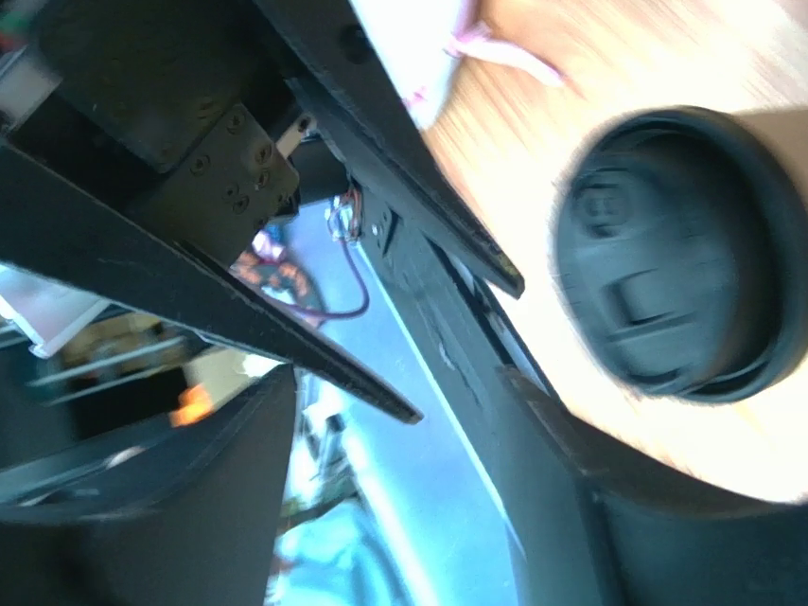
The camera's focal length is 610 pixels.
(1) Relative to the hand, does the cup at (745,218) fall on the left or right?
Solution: right
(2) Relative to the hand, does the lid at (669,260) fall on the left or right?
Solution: right
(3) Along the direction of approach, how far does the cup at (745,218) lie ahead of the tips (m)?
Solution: 0.026 meters
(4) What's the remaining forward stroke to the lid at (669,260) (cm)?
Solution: 2.9 centimeters
